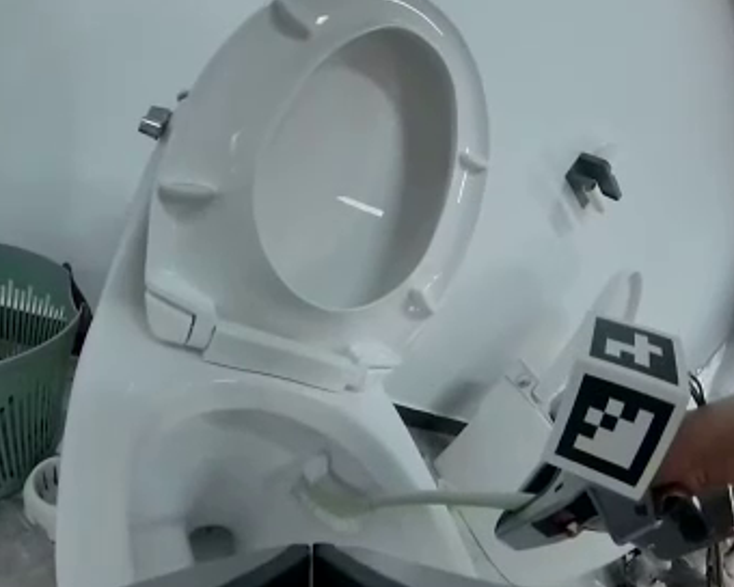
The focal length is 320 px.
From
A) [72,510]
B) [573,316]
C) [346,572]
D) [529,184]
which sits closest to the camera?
[346,572]

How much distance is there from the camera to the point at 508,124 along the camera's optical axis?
83.0 centimetres

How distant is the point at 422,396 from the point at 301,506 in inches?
36.38

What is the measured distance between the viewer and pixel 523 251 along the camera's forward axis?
1.049m

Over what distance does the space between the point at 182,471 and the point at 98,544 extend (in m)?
0.231

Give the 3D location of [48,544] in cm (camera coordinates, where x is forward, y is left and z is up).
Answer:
(23.7, 46.5, -34.1)

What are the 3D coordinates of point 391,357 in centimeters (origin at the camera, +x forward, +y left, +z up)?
(42.2, -3.3, -8.1)

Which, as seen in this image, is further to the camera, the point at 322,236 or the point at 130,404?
the point at 322,236

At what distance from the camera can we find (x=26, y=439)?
0.267 meters

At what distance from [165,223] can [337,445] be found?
302 millimetres

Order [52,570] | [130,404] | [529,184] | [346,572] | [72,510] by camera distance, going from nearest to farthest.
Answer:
[346,572] < [72,510] < [130,404] < [52,570] < [529,184]

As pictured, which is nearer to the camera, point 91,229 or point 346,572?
point 346,572

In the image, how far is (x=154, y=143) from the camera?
0.540 m

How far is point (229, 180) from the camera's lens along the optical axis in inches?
10.57

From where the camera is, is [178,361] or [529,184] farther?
[529,184]

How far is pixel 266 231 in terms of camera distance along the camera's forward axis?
0.343 metres

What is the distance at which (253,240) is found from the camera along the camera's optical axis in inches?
11.17

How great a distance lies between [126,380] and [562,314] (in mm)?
1429

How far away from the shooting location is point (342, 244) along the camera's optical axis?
401 mm

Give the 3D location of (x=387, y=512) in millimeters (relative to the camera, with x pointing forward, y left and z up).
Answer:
(311, -32, -240)

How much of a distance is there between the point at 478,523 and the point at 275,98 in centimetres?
119.6

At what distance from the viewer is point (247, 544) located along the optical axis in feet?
1.097

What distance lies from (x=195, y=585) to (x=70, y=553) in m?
0.114
